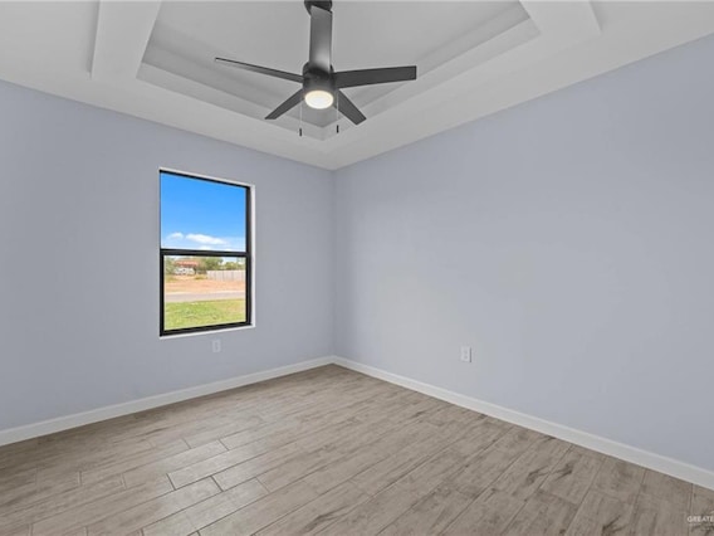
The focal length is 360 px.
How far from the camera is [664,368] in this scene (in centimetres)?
221

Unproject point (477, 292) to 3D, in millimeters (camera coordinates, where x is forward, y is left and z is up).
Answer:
(3183, -1072, -220)

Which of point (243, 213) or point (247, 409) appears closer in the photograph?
point (247, 409)

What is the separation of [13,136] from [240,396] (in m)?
2.75

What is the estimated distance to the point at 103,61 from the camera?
234 cm

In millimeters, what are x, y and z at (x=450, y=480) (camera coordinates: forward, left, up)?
(2138, -562, -1271)

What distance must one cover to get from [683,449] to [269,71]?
11.1 ft

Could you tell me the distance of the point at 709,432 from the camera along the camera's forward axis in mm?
2062

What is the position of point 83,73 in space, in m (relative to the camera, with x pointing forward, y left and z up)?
(2.50, 1.91, 1.36)

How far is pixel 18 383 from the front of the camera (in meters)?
2.59

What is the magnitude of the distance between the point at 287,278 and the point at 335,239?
2.87ft

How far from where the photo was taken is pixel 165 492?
201cm

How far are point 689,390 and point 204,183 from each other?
168 inches

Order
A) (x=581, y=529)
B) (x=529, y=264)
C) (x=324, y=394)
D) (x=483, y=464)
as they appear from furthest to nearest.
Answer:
1. (x=324, y=394)
2. (x=529, y=264)
3. (x=483, y=464)
4. (x=581, y=529)

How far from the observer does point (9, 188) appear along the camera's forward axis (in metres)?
2.57

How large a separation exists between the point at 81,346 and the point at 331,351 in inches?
105

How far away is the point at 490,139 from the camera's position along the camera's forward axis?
10.2ft

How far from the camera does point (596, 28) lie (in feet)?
6.60

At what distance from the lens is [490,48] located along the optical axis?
259 centimetres

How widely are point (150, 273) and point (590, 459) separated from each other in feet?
12.2

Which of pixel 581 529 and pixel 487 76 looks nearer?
pixel 581 529

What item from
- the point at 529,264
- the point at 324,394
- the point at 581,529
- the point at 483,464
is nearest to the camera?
the point at 581,529
